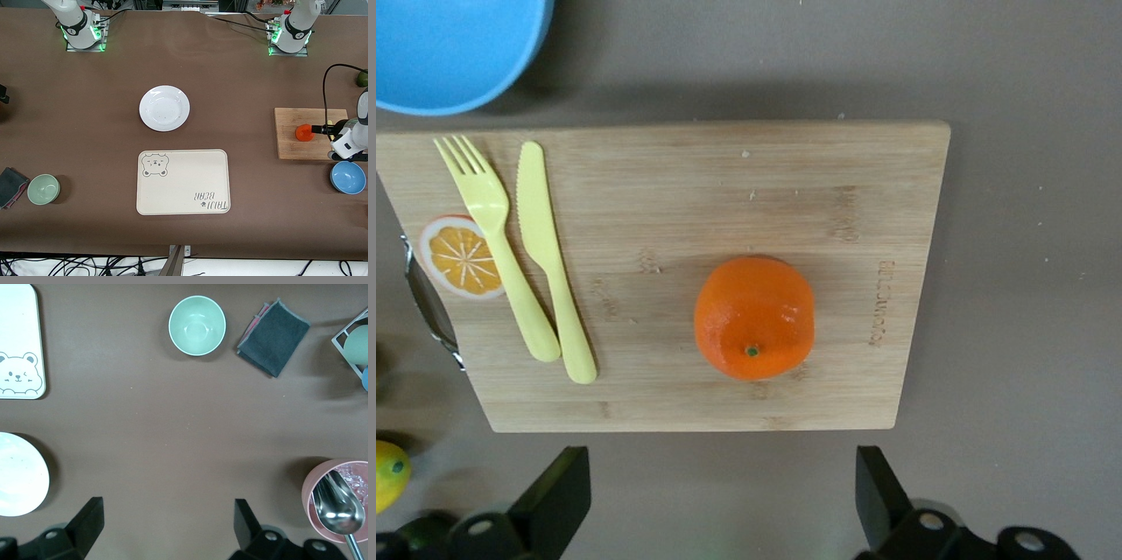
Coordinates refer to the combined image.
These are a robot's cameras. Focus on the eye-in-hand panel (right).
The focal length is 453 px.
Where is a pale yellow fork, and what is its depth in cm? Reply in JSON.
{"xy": [493, 238], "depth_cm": 27.3}
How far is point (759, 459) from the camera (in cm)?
40.2
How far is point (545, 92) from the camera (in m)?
0.25
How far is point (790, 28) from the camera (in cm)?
23.6
